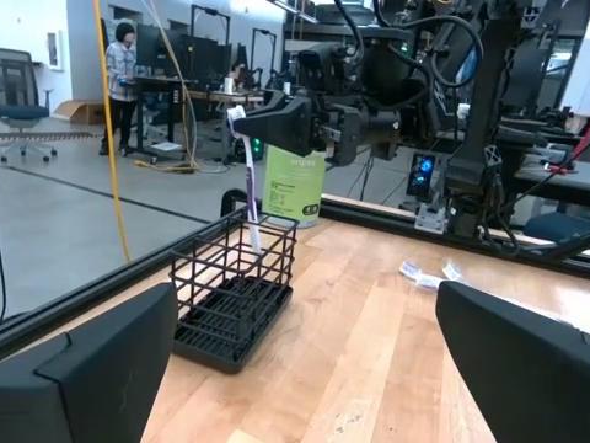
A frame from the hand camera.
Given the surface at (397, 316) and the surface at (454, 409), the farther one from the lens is the surface at (397, 316).
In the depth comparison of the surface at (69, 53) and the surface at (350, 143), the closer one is the surface at (350, 143).
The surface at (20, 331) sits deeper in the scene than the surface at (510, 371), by 24.9cm.
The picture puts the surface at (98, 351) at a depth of 6.6cm.
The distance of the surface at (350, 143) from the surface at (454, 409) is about 24.8cm.
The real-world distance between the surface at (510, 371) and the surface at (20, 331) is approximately 38.3cm.
